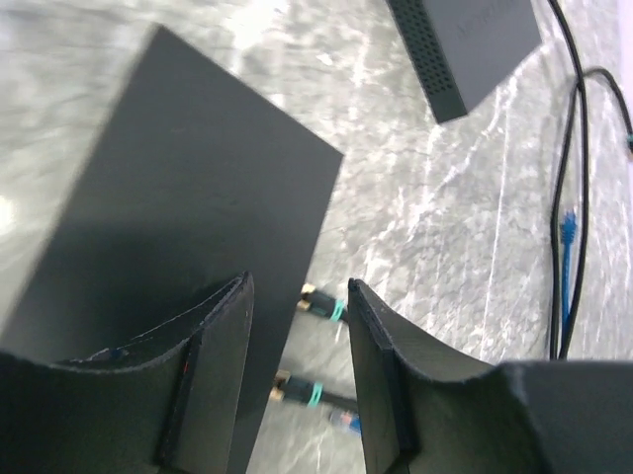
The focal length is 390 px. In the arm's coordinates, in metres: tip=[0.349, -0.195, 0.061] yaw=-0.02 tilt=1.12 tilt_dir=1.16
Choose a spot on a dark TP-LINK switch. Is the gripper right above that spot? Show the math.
Dark TP-LINK switch: pixel (465, 44)
Going straight down, the gripper lands at: (269, 284)
Offset right in the picture ~ 0.149 m
Offset up in the picture ~ 0.166 m
Picture right, in the arm's axes = (cos(yaw), sin(yaw)) = (cos(-0.02), sin(-0.02)) = (1.000, -0.020)
Picture up, in the arm's axes = (-sin(yaw), cos(yaw)) = (0.020, 1.000)
Move = offset right * picture right + offset up * picture up = 0.149 * (1.000, -0.020) + 0.166 * (0.020, 1.000) = (0.152, 0.163) m
New position = tip + move = (0.349, -0.195) + (0.152, 0.163) = (0.501, -0.032) m
Distance to move = sqrt(0.152**2 + 0.163**2) = 0.223 m
Lined up (within 0.02 m)? 0.223 >= 0.02, so no
